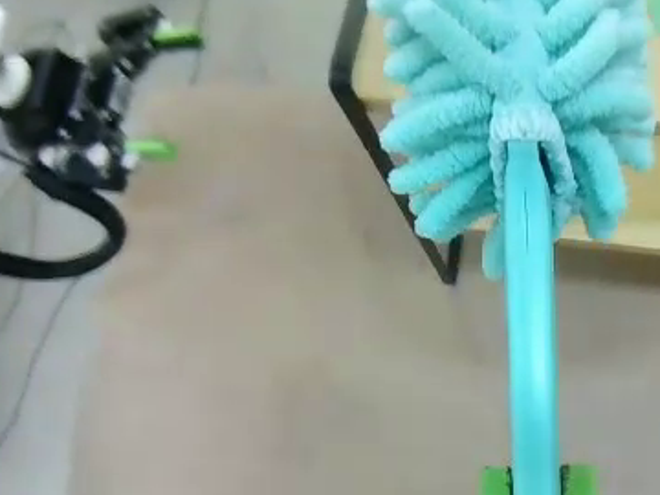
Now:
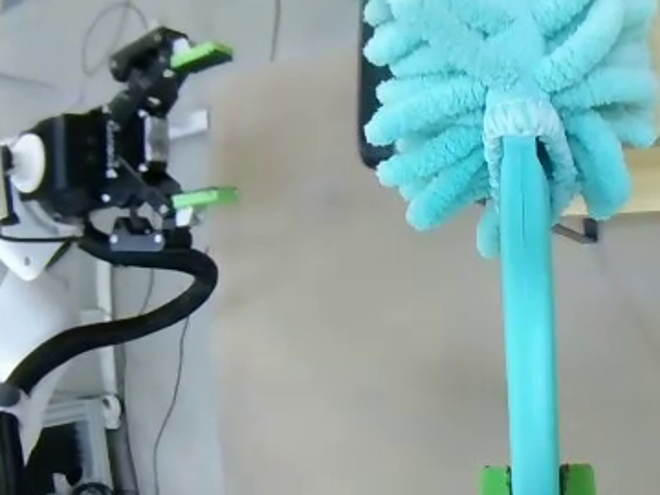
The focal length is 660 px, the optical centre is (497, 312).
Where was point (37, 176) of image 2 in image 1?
[17, 93]
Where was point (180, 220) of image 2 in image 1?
[125, 162]
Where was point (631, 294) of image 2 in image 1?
[475, 331]
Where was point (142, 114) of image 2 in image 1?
[115, 71]
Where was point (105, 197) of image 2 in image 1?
[62, 132]
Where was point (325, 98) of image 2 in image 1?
[246, 124]
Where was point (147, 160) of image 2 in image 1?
[110, 109]
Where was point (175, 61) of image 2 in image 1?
[157, 35]
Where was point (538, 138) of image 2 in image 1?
moved
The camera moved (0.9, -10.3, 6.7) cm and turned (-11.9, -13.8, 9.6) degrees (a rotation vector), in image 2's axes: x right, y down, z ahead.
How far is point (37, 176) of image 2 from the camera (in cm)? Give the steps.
Match in image 1: (17, 93)
Lens distortion: too large to triangulate
Depth ≈ 35.6 cm
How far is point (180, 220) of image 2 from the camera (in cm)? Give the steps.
Match in image 1: (125, 162)
Lens distortion: too large to triangulate
Depth ≈ 38.6 cm
